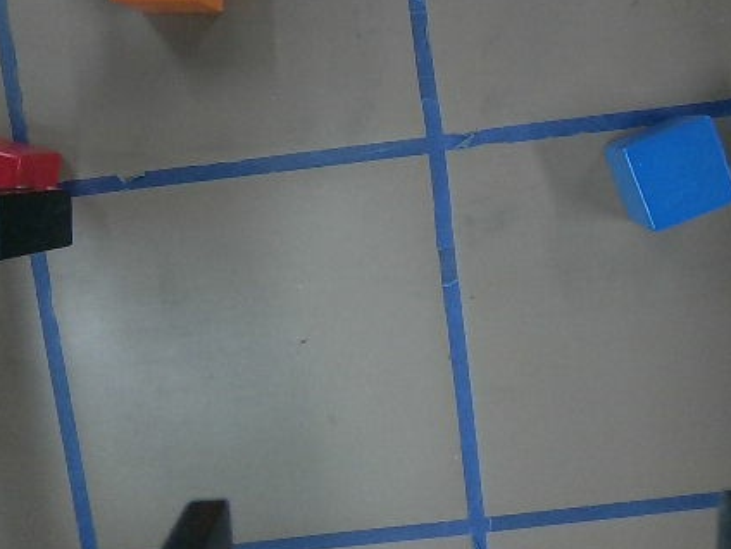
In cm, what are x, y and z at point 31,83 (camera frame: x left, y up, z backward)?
(19.9, 11.4, -48.2)

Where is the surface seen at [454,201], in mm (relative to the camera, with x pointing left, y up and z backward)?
(-53, 44, -476)

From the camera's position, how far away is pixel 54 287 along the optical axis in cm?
50.4

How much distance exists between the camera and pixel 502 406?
497mm

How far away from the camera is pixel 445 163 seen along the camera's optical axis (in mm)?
472

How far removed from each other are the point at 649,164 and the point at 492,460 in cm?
20.8

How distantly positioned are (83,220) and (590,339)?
0.317 m

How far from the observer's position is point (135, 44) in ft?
1.552

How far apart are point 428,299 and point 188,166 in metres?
0.165

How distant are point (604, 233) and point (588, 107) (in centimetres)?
7.6

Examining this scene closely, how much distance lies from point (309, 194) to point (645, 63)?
0.214 m

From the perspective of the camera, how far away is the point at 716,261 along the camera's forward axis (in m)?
0.470

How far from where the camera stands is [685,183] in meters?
0.414

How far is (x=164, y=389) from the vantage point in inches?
20.12

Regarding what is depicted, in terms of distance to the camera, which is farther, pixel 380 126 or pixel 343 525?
pixel 343 525

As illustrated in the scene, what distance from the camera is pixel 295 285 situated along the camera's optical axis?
493 millimetres

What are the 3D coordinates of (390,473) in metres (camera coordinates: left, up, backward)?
(-0.016, -0.125, -0.510)

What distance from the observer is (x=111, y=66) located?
0.477m

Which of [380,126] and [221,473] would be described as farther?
[221,473]

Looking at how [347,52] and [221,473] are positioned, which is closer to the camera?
[347,52]

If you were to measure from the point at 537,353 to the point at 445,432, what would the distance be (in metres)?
0.076
